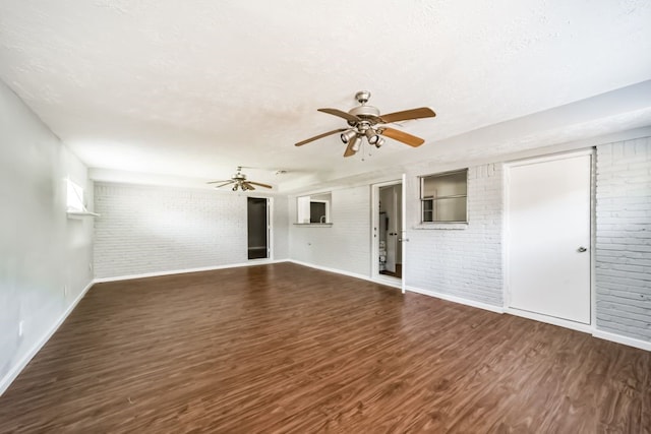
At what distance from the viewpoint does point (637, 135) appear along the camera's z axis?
2.62 m

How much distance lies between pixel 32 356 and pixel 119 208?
4.25m

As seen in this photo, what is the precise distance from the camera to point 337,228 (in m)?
6.43

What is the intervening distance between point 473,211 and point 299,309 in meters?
3.05

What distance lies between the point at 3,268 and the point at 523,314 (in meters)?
5.50

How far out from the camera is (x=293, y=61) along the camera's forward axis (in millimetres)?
1829

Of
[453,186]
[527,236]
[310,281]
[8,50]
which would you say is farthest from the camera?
[310,281]

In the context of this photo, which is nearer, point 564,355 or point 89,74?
point 89,74

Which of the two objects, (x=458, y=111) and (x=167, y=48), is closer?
(x=167, y=48)

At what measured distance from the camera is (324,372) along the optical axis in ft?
7.15

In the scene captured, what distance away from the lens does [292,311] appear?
3691 millimetres

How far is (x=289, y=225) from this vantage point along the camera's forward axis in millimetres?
8406

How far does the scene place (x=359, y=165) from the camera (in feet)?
16.7

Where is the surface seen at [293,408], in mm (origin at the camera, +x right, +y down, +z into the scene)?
(-223, 1330, 1761)

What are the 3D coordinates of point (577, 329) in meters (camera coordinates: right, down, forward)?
(3.02, 1.35, 3.03)

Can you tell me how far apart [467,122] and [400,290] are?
3.08 meters

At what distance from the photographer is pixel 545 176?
3.30m

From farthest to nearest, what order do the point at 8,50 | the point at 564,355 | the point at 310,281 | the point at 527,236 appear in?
1. the point at 310,281
2. the point at 527,236
3. the point at 564,355
4. the point at 8,50

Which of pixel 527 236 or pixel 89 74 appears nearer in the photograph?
pixel 89 74

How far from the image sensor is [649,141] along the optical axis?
101 inches

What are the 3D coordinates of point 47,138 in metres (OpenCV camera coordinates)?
(-3.22, -0.91, 2.93)

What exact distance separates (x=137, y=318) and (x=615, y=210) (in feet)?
19.5

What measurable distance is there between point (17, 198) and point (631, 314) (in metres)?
5.99
